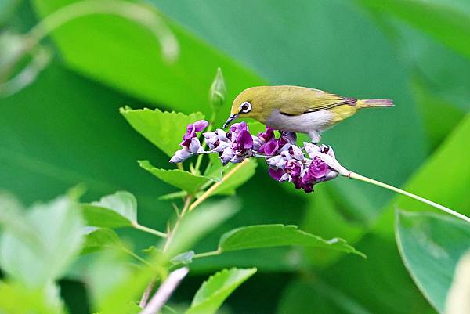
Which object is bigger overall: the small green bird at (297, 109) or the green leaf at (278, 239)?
the small green bird

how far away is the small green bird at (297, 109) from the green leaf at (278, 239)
roughly 5.8 inches

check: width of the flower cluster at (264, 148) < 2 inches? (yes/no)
yes

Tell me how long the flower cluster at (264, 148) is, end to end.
roughly 4.0 inches

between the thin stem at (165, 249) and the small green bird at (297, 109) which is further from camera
the small green bird

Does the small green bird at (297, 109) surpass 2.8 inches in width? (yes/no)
no

